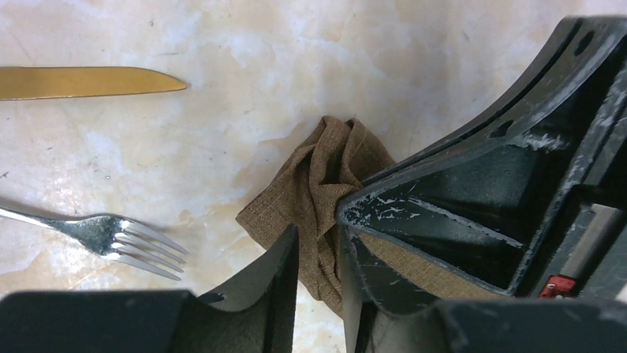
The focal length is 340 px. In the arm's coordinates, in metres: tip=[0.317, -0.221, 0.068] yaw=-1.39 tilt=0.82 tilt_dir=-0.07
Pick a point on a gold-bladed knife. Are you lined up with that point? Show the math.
Gold-bladed knife: pixel (8, 83)
Where the gripper would land if it went straight down: (310, 226)
Error right in the image ~ -0.135 m
Error up in the image ~ 0.067 m
Image right, in the arm's axes = (cos(yaw), sin(yaw)) = (cos(-1.39), sin(-1.39)) = (0.180, -0.984)
Image up, in the arm's axes = (-sin(yaw), cos(yaw)) = (0.984, 0.180)
Move = error right * image right + error up * image up = -0.135 * (0.180, -0.984) + 0.067 * (0.984, 0.180) = (0.042, 0.145) m
Goal = tip + move = (0.317, -0.221) + (0.042, 0.145) = (0.359, -0.076) m
Length of the move = sqrt(0.042**2 + 0.145**2) = 0.151 m
Lined up (within 0.02 m)? 0.151 >= 0.02, so no
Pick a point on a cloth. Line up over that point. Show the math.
Cloth: pixel (342, 154)
Where the gripper would land if it went straight down: (310, 226)
Error right in the image ~ 0.017 m
Error up in the image ~ 0.036 m
Image right, in the arm's axes = (cos(yaw), sin(yaw)) = (cos(-1.39), sin(-1.39)) = (0.180, -0.984)
Image up, in the arm's axes = (-sin(yaw), cos(yaw)) = (0.984, 0.180)
Move = error right * image right + error up * image up = 0.017 * (0.180, -0.984) + 0.036 * (0.984, 0.180) = (0.038, -0.010) m
Goal = tip + move = (0.317, -0.221) + (0.038, -0.010) = (0.355, -0.231) m
Length of the move = sqrt(0.038**2 + (-0.010)**2) = 0.039 m
Lined up before moving (within 0.02 m)? 0.039 >= 0.02, so no
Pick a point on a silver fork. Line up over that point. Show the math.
Silver fork: pixel (113, 236)
Where the gripper would land if it went straight down: (310, 226)
Error right in the image ~ -0.098 m
Error up in the image ~ -0.008 m
Image right, in the arm's axes = (cos(yaw), sin(yaw)) = (cos(-1.39), sin(-1.39)) = (0.180, -0.984)
Image up, in the arm's axes = (-sin(yaw), cos(yaw)) = (0.984, 0.180)
Move = error right * image right + error up * image up = -0.098 * (0.180, -0.984) + (-0.008) * (0.984, 0.180) = (-0.026, 0.095) m
Goal = tip + move = (0.317, -0.221) + (-0.026, 0.095) = (0.291, -0.126) m
Length of the move = sqrt((-0.026)**2 + 0.095**2) = 0.098 m
Lined up before moving (within 0.02 m)? 0.098 >= 0.02, so no
